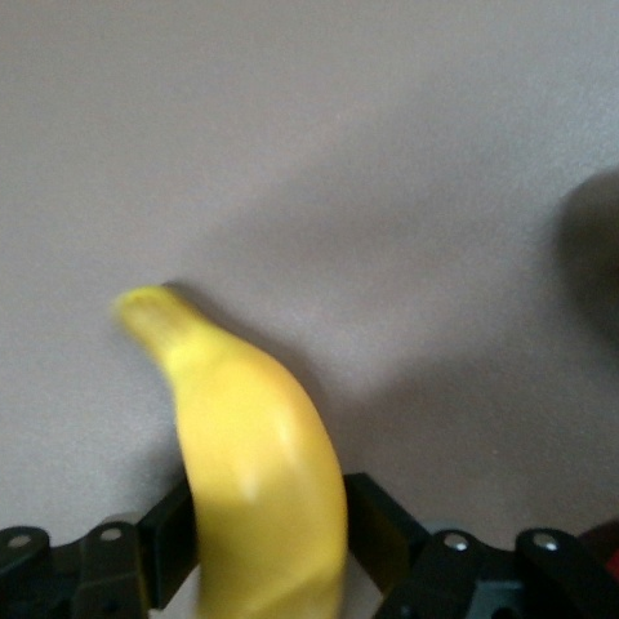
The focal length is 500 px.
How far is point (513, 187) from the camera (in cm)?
14.1
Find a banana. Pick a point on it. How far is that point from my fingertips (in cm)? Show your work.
Where the fingertips would meet: pixel (283, 504), depth: about 16.4 cm
Banana: pixel (263, 473), depth: about 11.8 cm
Forward = object depth - fingertip depth = 11.8 - 16.4 = -4.6 cm
Right of the fingertips: about -0.2 cm
Down from the fingertips: about -2.5 cm
Straight-line distance = sqrt(forward^2 + right^2 + down^2) = sqrt((-4.6)^2 + (-0.2)^2 + (-2.5)^2) = 5.2 cm
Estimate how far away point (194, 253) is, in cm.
15.1
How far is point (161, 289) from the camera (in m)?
0.148
